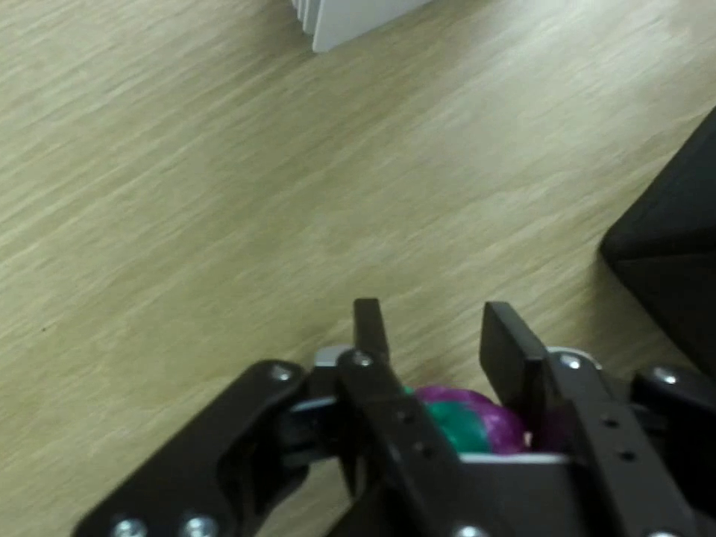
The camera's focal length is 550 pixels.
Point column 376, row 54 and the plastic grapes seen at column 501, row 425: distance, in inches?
Estimated: 4.8 inches.
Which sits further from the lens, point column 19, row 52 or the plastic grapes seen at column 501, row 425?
Probably point column 19, row 52.
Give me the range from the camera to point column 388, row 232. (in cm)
Its depth is about 18.3 centimetres.
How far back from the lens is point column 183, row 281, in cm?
I'd say 17.3 centimetres.
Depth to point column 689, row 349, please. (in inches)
It's roughly 7.7 inches from the lens.
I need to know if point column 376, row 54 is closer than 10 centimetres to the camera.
No.
